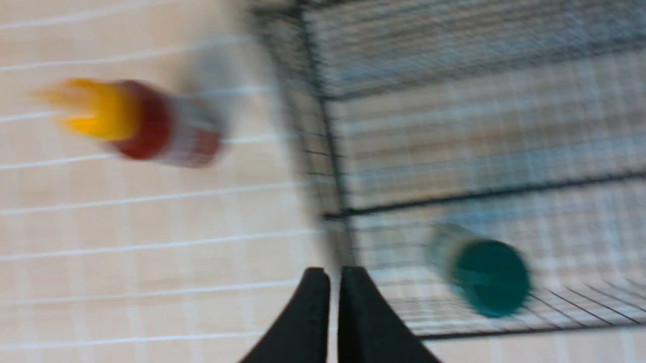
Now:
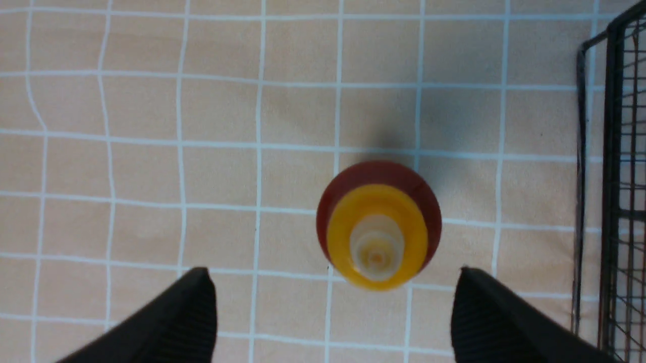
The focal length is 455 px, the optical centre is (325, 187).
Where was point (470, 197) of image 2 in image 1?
[263, 121]
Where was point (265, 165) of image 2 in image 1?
hidden
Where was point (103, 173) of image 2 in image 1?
[2, 147]
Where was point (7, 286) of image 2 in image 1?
out of view
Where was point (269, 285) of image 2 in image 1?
[130, 209]
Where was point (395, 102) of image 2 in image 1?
[202, 61]
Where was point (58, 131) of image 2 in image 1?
out of view
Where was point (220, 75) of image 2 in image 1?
[76, 61]
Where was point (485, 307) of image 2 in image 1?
on the gripper
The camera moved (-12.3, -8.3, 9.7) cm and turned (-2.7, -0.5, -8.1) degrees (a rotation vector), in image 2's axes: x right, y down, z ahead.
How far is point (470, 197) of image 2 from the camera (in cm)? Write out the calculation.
Same point in image 1: (263, 121)
Lens distortion: small
Corrected for the turn = (263, 121) rotated by (2.7, 0.5, 8.1) degrees = (278, 91)
Shift in x = 278 − 470 = -192 px
Pixels from centre = 278 − 325 = -47 px
Depth = (focal length × move right − pixels from centre × move ahead) / shift = (455 × (-12.3) − (-47) × 9.7) / (-192) = (-5596.5 − (-455.9)) / (-192) = -5140.6 / (-192) = 26.8 cm
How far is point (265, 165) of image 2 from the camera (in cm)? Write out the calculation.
Same point in image 1: hidden, so can't triangulate
Depth ≈ 28.4 cm
